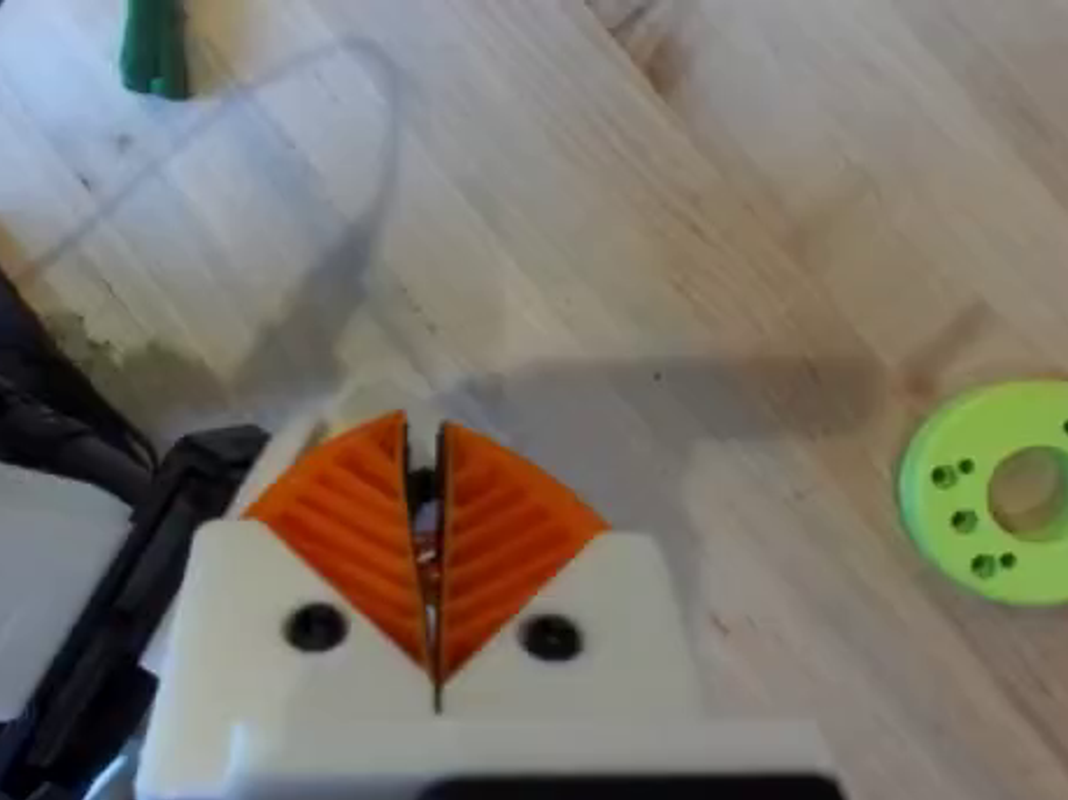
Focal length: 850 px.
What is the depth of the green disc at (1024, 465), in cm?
33.1
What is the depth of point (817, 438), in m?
0.357
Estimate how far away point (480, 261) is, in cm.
37.5
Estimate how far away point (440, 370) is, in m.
0.380
